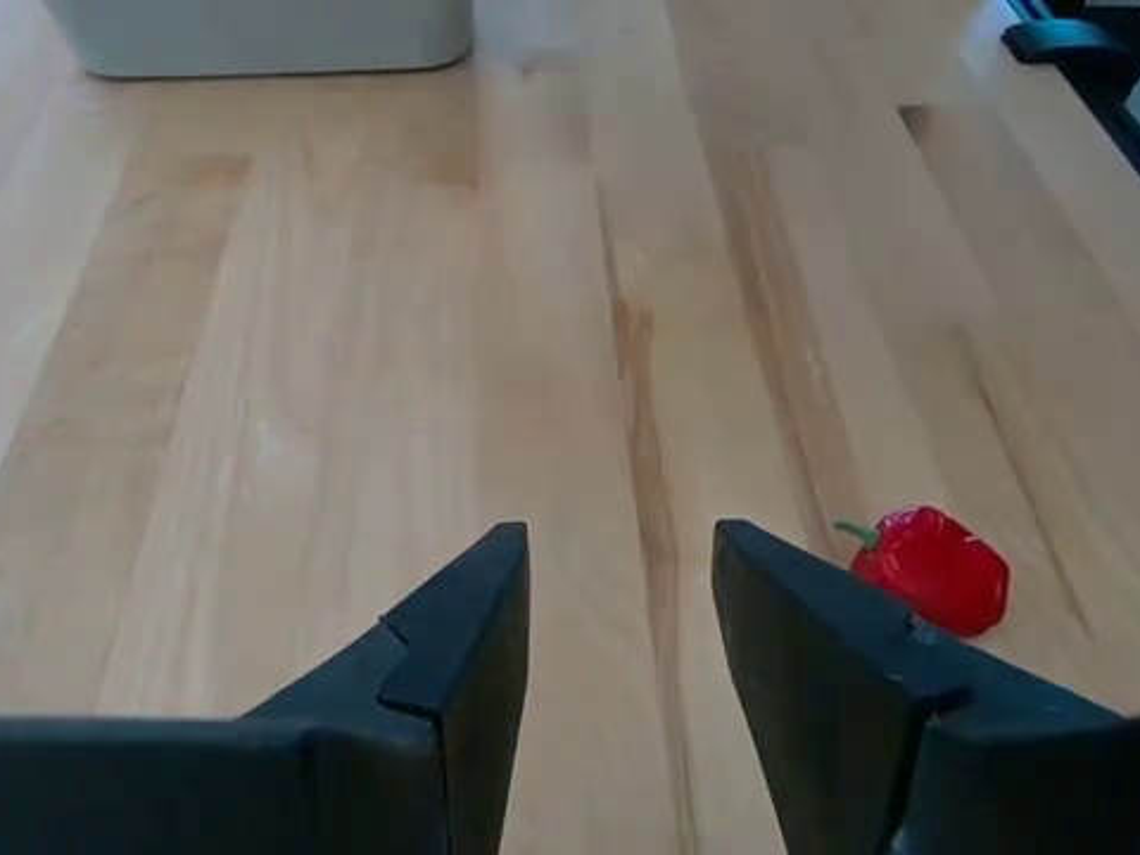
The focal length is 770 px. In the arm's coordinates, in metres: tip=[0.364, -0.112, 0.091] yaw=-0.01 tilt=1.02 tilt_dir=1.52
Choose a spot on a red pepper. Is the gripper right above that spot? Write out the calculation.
Red pepper: pixel (925, 556)
Spot straight below the gripper: (567, 759)
Offset right in the image ≈ 0.090 m
Offset up in the image ≈ 0.044 m
Image right, in the arm's axes = (cos(yaw), sin(yaw)) = (cos(-0.01), sin(-0.01)) = (1.000, -0.010)
Image up, in the arm's axes = (-sin(yaw), cos(yaw)) = (0.010, 1.000)
Move = offset right * image right + offset up * image up = 0.090 * (1.000, -0.010) + 0.044 * (0.010, 1.000) = (0.090, 0.043) m
Goal = tip + move = (0.364, -0.112) + (0.090, 0.043) = (0.454, -0.069) m
Length of the move = sqrt(0.090^2 + 0.043^2) = 0.100 m
Lined up (within 0.02 m)? 0.100 >= 0.02, so no
